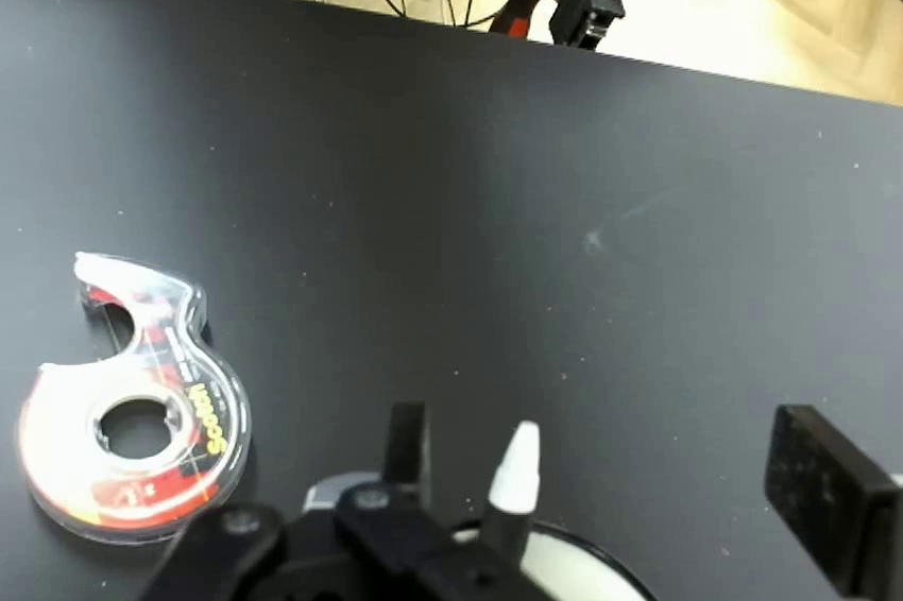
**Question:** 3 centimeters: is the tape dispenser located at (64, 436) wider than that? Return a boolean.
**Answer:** true

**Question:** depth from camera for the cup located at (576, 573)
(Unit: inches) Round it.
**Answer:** Maybe 7 inches.

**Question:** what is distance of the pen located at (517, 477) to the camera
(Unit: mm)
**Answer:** About 167 millimeters from the camera.

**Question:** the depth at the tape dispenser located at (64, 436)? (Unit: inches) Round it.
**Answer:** Approximately 9 inches.

